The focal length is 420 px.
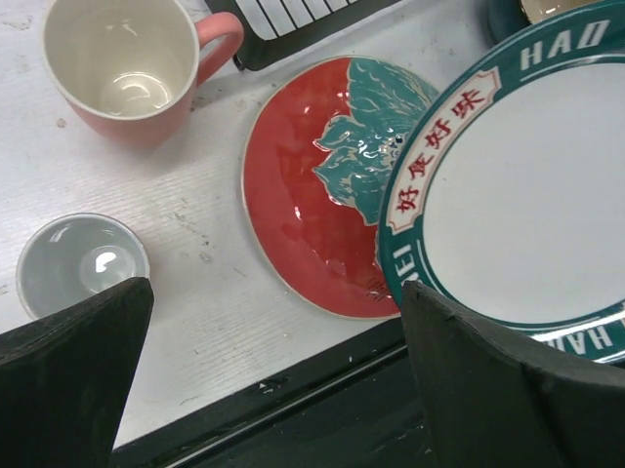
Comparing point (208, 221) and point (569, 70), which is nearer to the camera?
point (569, 70)

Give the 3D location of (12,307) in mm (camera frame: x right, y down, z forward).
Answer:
(-213, 52, 285)

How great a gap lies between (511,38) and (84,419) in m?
0.207

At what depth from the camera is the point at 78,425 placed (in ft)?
0.316

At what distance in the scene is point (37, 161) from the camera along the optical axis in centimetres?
29.5

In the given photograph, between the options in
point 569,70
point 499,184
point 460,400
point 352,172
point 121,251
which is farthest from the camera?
point 352,172

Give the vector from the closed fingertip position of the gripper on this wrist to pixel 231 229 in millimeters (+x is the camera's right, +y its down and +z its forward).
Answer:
(-52, -22, 188)

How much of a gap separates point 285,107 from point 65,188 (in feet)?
0.579

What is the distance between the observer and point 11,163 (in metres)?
0.289

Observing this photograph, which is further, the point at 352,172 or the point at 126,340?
the point at 352,172

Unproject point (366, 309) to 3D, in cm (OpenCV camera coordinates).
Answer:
(4.4, 6.2, 34.7)

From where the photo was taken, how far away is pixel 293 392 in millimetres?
348

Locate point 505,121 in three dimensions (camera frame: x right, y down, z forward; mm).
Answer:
(95, -56, 214)

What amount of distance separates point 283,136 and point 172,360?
19.4 centimetres

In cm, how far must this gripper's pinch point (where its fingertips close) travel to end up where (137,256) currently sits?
13.0

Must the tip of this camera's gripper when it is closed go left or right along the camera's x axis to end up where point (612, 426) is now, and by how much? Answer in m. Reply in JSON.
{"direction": "right", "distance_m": 0.050}

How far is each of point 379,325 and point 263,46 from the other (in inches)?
9.63

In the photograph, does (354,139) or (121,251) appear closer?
(121,251)

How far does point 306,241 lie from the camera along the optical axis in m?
0.340

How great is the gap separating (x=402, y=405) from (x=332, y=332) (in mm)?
93

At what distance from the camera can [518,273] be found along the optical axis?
0.253m

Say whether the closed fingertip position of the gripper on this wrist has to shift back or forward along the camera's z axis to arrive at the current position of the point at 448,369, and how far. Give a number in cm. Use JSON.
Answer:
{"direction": "back", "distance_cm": 4.4}

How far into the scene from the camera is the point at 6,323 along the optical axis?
0.929ft

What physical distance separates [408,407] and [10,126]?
1.279 ft

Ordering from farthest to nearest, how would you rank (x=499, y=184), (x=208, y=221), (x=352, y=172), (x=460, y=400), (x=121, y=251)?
(x=352, y=172) > (x=208, y=221) > (x=121, y=251) > (x=499, y=184) > (x=460, y=400)

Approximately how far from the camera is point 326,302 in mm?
336

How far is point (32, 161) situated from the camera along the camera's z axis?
29.4 centimetres
